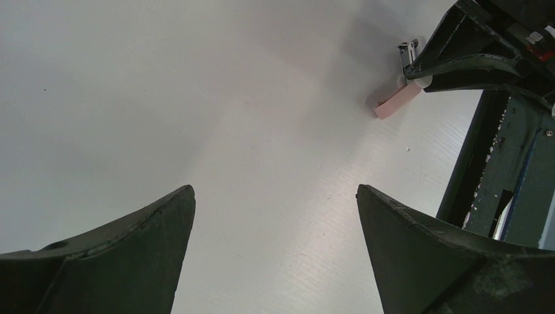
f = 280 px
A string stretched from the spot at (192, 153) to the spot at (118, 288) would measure 195 millimetres.
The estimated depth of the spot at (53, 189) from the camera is 232 millimetres.
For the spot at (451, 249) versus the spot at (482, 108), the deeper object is the spot at (482, 108).
